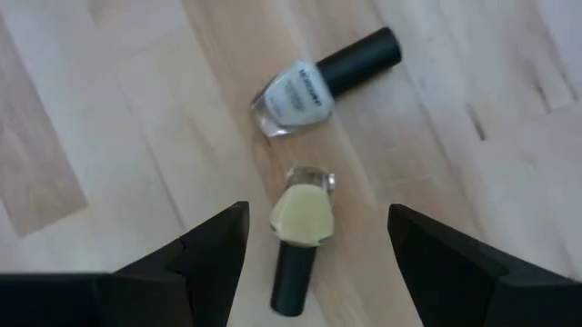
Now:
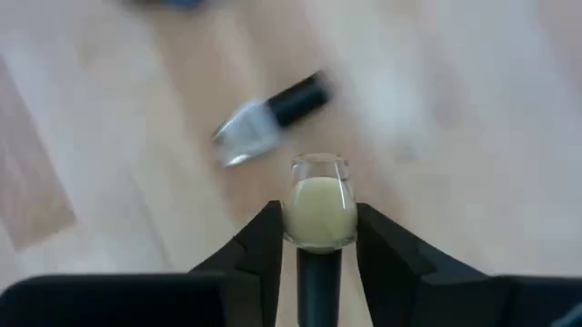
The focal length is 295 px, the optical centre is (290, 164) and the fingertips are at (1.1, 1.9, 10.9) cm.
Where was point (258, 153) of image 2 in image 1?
[305, 125]
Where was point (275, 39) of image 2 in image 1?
out of view
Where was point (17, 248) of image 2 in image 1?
[21, 235]
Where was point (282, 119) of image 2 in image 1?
[336, 85]
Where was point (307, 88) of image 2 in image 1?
[379, 43]
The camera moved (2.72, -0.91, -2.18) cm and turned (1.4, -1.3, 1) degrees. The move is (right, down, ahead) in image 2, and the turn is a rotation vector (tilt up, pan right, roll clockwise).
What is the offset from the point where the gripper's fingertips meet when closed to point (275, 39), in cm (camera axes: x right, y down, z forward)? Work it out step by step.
In image 1: out of view, so can't triangulate
Estimated depth ≈ 15.6 cm
Right of the camera = (x - centre x) * depth / focal length = (275 - 290) * 15.6 / 295 = -0.8 cm
Down from the camera = (y - centre y) * depth / focal length = (39 - 164) * 15.6 / 295 = -6.6 cm
Offset = (right, down, depth) - fingertips = (-0.8, -6.6, 15.6) - (1.1, 1.9, 10.9) = (-1.9, -8.5, 4.7) cm
If I closed now, would that point be between the fingertips? no
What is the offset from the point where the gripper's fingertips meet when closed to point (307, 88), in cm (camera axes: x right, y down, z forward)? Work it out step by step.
In image 1: (379, 43)
Lens distortion: small
Corrected for the turn = (379, 43) rotated by (-1.4, 1.3, -1) degrees = (383, 49)
Disparity in x = 383 - 307 = 76 px
Pixels from centre = 383 - 290 = 93 px
Depth = (focal length * move right - pixels from centre * move ahead) / disparity = (295 * 2.72 - 93 * (-2.18)) / 76 = (802.4 - (-202.74)) / 76 = 1005.14 / 76 = 13.2 cm
Right of the camera = (x - centre x) * depth / focal length = (307 - 290) * 13.2 / 295 = 0.8 cm
Down from the camera = (y - centre y) * depth / focal length = (88 - 164) * 13.2 / 295 = -3.4 cm
Offset = (right, down, depth) - fingertips = (0.8, -3.4, 13.2) - (1.1, 1.9, 10.9) = (-0.3, -5.3, 2.3) cm
If I closed now, would that point be between the fingertips? no
